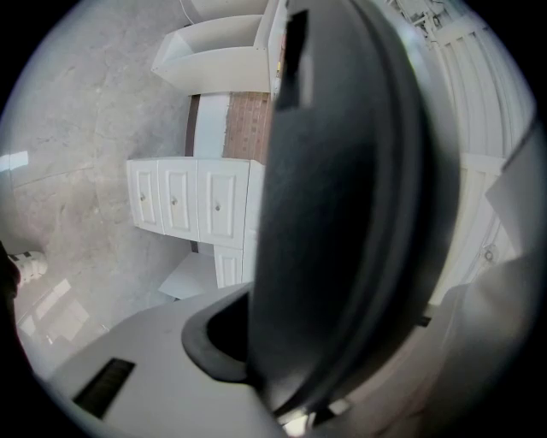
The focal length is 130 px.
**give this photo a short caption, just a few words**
fisheye view of a room with white furniture

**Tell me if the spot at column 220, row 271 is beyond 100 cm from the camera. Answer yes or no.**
No.

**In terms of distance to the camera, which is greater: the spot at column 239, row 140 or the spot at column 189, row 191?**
The spot at column 239, row 140.

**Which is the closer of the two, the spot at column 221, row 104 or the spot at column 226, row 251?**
The spot at column 226, row 251.

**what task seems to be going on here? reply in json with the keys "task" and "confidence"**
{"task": "unclear, perhaps moving around or working near some white furniture", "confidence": "low"}

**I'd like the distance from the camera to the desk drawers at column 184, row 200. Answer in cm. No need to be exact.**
50 cm.

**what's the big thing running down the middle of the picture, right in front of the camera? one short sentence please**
it's a large, smooth black piece, maybe part of the robot or gripper, and it blocks much of the view.

